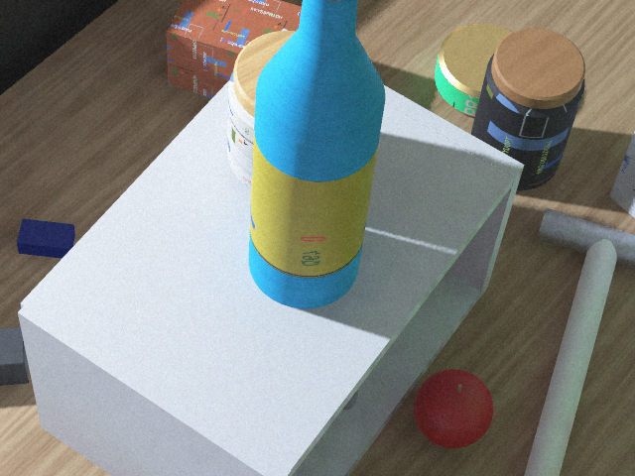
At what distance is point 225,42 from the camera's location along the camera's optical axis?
1.29 metres

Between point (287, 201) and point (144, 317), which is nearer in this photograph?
point (287, 201)

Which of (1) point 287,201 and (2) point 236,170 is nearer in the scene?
(1) point 287,201

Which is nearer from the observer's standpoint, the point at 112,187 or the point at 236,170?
the point at 236,170

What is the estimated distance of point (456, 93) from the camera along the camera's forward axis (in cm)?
133.7

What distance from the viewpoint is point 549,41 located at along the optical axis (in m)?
1.24

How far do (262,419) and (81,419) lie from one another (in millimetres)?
172

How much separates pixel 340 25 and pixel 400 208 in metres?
0.28

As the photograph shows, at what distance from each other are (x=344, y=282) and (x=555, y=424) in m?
0.24

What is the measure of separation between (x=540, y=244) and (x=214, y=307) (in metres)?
0.36

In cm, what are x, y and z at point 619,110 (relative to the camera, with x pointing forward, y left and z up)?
(137.0, -26.8, 11.3)

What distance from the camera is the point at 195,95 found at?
1.35m

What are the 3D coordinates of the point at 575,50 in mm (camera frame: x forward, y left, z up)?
(1236, -207, 150)

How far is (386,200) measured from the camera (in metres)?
1.09

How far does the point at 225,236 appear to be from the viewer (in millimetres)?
1066

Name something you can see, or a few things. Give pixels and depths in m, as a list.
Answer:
- jar [531,101]: 1.212 m

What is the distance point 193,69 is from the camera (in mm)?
1324

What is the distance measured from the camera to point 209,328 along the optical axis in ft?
3.37
